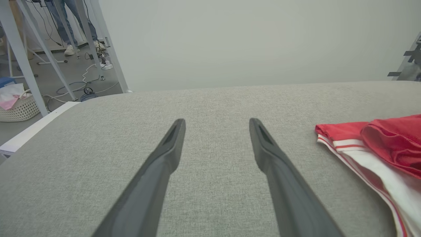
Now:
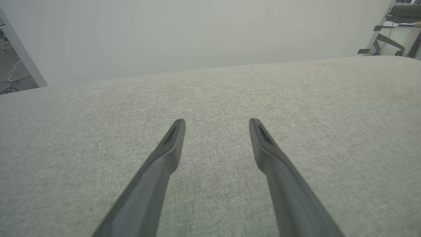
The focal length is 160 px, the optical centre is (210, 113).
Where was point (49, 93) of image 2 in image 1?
[152, 97]
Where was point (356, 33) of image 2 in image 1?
[385, 58]
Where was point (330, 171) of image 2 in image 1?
[315, 148]
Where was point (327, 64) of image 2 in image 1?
[341, 88]
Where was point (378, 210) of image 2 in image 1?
[336, 167]
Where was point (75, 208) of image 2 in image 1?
[192, 148]
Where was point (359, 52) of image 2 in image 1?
[389, 74]
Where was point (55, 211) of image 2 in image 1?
[184, 149]
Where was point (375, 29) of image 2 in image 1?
[405, 54]
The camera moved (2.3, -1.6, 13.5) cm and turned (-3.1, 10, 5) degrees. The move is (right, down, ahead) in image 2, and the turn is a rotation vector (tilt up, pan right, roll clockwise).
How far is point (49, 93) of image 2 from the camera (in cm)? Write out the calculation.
Same point in image 1: (152, 97)
Lens distortion: too large to triangulate
Depth by eye ~ 22.1 cm
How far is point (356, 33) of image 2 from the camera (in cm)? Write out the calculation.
Same point in image 1: (385, 58)
Lens distortion: too large to triangulate
Depth by eye ~ 58.9 cm
